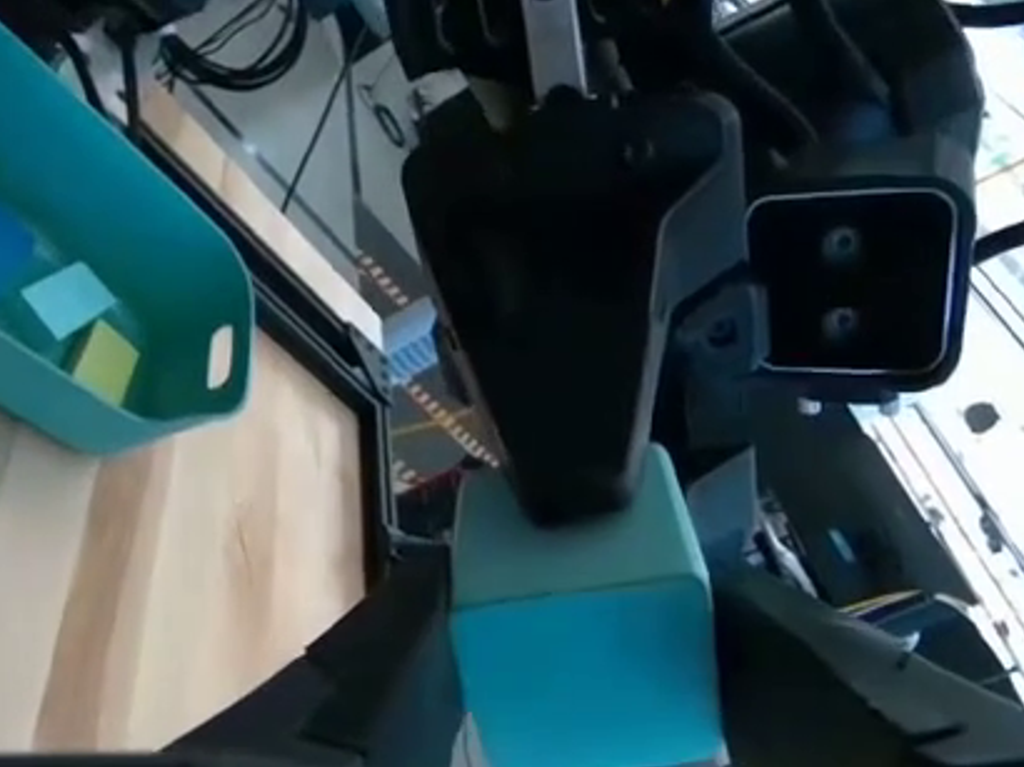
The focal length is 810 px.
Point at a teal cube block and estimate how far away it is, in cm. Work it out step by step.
Position in the image: (583, 605)
Opposite edges: (453, 634), (711, 601)
Apparent span = sqrt((711 - 453)**2 + (634 - 601)**2) = 260 px
Physical span ~ 3.0 cm
Depth = focal length * physical span / apparent span = 810 * 3.0 / 260 = 9.3 cm
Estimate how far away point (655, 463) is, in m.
0.108
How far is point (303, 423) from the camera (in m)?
0.629
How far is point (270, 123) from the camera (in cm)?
297.0
